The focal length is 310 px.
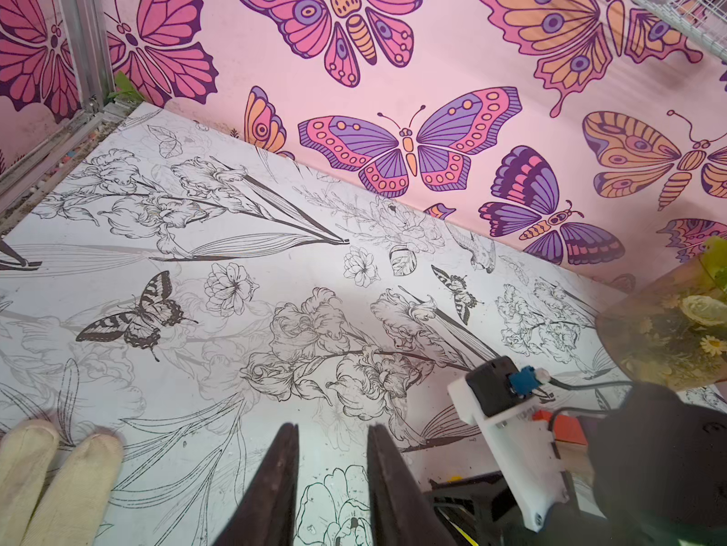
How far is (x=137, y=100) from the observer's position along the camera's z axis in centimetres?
43.5

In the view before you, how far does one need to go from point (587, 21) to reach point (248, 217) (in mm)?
481

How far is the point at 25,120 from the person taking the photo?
0.33 m

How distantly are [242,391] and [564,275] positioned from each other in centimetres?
66.1

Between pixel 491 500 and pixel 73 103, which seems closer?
pixel 491 500

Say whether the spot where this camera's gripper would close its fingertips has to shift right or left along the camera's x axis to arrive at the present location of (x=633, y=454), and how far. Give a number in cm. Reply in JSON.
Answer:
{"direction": "right", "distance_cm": 12.9}

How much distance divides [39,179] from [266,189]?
25.0 cm

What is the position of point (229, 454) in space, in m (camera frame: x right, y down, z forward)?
(-0.110, 0.138, 0.241)

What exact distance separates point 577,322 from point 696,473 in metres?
0.51

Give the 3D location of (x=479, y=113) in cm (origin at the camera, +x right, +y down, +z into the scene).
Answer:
(17.3, -22.7, 48.2)

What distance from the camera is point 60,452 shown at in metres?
0.20

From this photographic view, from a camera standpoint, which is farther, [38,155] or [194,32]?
[194,32]

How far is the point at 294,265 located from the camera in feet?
1.23

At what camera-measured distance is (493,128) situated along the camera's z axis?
498 mm

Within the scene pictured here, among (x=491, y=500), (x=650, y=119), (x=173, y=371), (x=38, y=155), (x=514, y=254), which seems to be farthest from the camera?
(x=514, y=254)

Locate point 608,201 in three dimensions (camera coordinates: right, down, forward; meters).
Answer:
(0.446, -0.123, 0.606)

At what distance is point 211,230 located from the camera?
35.1cm

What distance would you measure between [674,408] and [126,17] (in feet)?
2.09

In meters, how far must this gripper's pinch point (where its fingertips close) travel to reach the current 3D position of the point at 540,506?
0.19

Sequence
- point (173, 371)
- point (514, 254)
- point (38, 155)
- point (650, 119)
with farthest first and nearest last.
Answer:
1. point (514, 254)
2. point (650, 119)
3. point (38, 155)
4. point (173, 371)

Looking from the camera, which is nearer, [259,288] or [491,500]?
[491,500]

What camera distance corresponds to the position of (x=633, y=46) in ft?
1.39

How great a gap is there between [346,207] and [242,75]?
235mm

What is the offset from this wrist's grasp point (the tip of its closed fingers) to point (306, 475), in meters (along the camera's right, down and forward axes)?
(-0.041, 0.112, 0.163)

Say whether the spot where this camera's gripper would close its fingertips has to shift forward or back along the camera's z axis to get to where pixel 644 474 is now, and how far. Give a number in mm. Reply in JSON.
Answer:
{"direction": "forward", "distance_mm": 47}

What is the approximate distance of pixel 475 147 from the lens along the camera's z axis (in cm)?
51.9

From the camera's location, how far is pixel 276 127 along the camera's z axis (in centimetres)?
48.2
